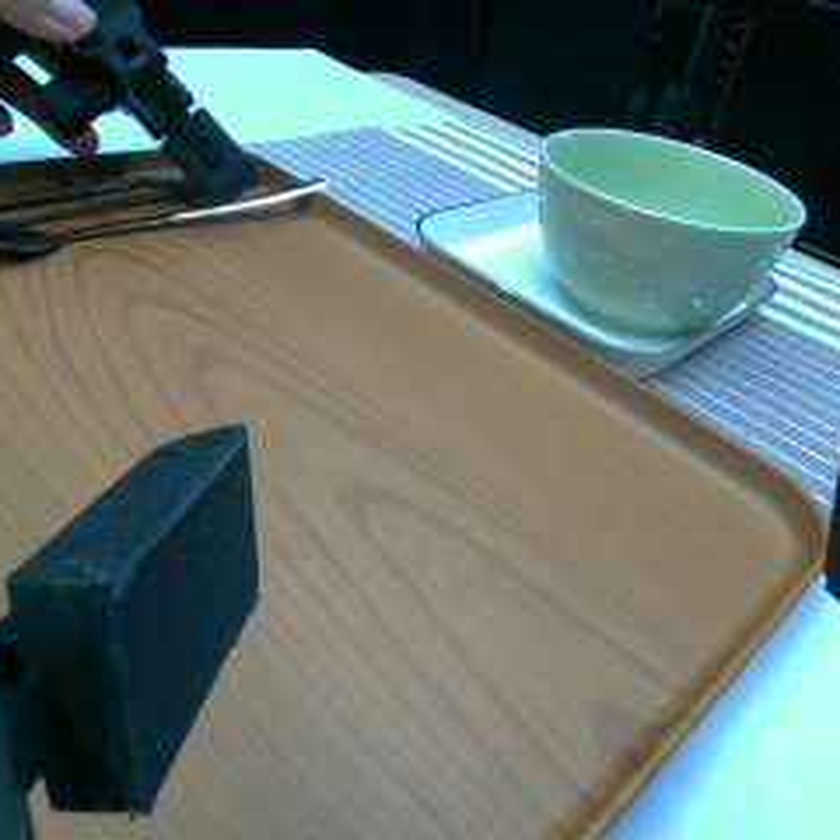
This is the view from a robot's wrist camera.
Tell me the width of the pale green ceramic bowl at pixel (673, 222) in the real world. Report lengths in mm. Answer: 100 millimeters.
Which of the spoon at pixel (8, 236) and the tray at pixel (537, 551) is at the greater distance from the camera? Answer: The spoon.
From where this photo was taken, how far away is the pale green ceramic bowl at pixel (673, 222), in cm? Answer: 30 centimeters.
